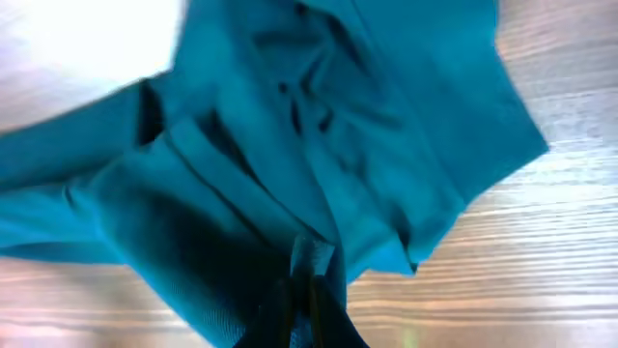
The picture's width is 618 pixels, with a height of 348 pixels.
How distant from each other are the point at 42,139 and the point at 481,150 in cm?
37.2

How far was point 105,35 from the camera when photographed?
237 millimetres

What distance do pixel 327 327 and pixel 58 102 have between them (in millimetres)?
321

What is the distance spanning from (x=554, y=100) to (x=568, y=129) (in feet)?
0.084

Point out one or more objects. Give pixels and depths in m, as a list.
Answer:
- dark-blue T-shirt (319, 145): 0.236 m

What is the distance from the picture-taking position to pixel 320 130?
0.762 ft

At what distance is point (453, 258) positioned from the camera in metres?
0.291

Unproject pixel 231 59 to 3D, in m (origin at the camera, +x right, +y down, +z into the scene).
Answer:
(-0.048, -0.074, 0.203)

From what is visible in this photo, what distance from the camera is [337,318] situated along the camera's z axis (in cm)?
6.4

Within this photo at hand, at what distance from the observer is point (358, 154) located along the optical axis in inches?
9.38

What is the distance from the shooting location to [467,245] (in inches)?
11.05

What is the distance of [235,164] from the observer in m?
0.223

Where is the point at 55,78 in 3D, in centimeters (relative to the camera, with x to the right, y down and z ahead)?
(-21.2, -8.0, 26.2)

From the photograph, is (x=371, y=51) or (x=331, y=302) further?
(x=371, y=51)

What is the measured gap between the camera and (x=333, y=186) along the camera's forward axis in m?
0.247

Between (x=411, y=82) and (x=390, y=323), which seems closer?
(x=411, y=82)

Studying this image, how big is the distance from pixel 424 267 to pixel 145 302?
346 mm

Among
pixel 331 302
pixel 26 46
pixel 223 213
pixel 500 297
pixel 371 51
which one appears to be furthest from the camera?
pixel 500 297
